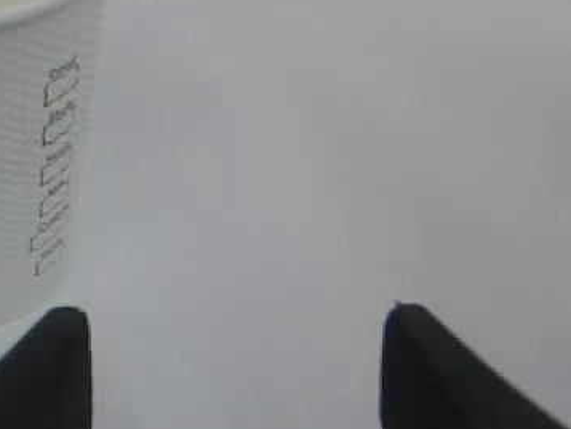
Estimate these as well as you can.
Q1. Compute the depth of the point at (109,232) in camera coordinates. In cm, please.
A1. 26.2 centimetres.

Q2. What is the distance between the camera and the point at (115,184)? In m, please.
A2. 0.278 metres.

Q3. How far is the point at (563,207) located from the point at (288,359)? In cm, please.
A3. 13.1 centimetres.

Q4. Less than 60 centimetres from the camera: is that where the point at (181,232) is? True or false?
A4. True.

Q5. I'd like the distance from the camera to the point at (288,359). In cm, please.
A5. 23.9 centimetres.

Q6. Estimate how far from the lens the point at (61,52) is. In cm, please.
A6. 16.9 centimetres.

